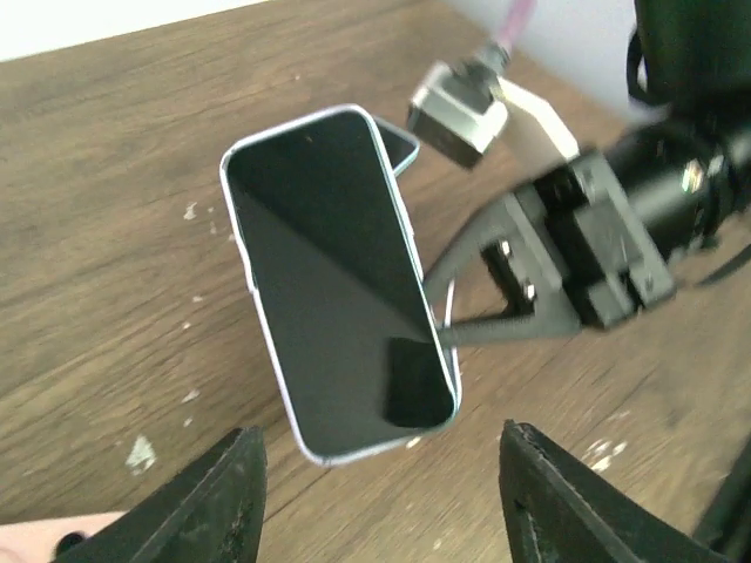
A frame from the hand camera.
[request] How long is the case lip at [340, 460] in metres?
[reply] approximately 0.153 m
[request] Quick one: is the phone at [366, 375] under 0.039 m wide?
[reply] no
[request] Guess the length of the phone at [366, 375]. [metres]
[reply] approximately 0.151 m
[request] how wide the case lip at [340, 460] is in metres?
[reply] approximately 0.075 m
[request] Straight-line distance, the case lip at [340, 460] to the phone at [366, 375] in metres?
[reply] approximately 0.038 m
